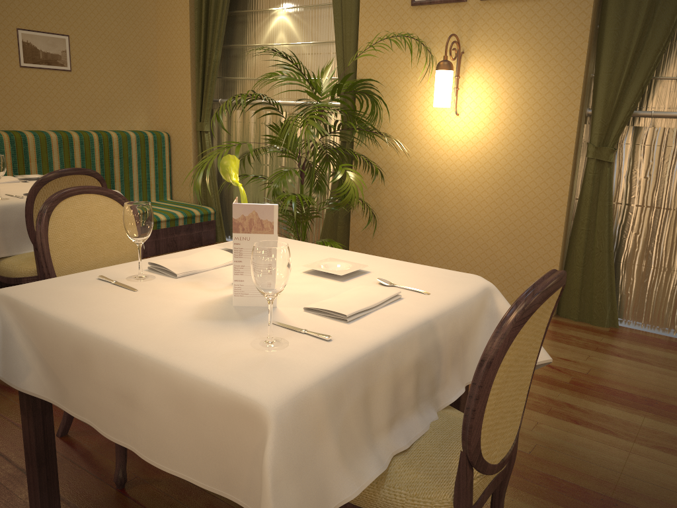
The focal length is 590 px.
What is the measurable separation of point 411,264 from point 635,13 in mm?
2396

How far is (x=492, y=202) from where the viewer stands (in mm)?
4001

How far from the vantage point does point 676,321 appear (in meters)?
3.62

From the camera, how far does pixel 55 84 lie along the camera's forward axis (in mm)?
4946

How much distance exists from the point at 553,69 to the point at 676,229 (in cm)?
122

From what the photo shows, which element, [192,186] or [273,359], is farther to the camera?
[192,186]

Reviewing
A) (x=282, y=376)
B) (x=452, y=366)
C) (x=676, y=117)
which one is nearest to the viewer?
(x=282, y=376)

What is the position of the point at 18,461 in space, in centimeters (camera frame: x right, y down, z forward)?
(-115, 75, 211)

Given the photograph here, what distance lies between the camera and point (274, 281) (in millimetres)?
1231

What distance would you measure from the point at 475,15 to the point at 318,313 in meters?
3.06

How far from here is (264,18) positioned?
517 cm

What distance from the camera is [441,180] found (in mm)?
4192

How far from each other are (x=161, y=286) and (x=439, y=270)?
2.97 feet

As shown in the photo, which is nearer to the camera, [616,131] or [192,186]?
[616,131]

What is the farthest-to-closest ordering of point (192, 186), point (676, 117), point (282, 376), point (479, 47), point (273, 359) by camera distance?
point (192, 186) → point (479, 47) → point (676, 117) → point (273, 359) → point (282, 376)

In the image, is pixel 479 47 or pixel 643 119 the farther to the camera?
pixel 479 47

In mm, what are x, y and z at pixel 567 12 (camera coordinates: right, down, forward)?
(1380, -1451, 3531)

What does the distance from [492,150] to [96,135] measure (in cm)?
340

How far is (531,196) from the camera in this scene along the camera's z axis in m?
3.84

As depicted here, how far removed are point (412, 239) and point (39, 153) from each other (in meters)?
3.08

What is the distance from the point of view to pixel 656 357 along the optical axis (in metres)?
3.29

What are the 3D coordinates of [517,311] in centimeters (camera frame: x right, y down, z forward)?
(34, 11, 112)

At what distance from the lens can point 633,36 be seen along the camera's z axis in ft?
11.1
